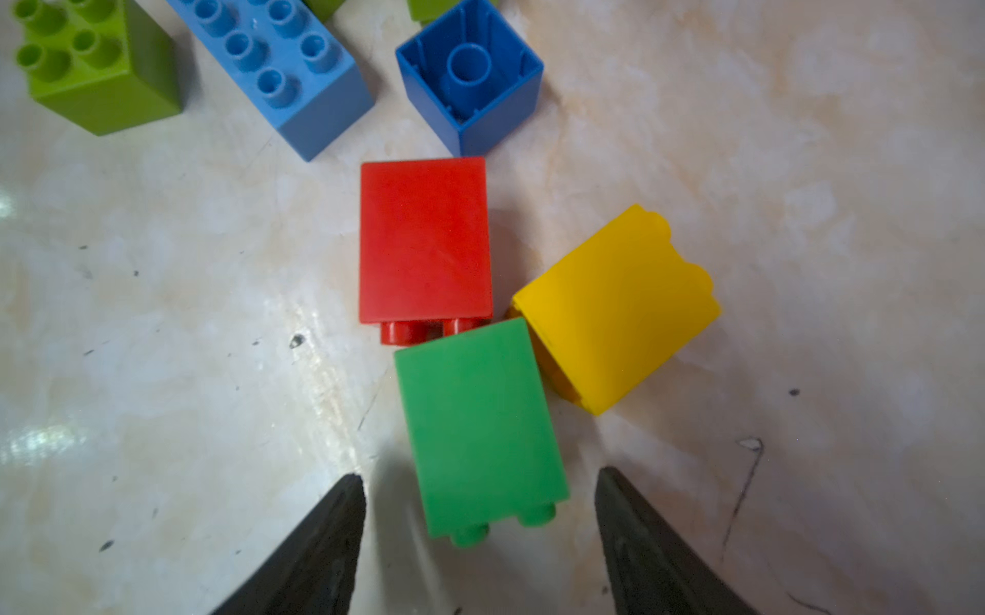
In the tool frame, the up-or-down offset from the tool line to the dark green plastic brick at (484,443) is 2.6 cm up.
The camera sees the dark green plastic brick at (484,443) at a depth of 7.6 cm.
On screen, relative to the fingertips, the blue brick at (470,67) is higher.
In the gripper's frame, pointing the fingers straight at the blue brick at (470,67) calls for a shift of 0.4 cm left and 9.9 cm up.
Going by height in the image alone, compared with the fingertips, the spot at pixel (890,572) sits lower.
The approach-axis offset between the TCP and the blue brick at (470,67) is 6.4 cm.
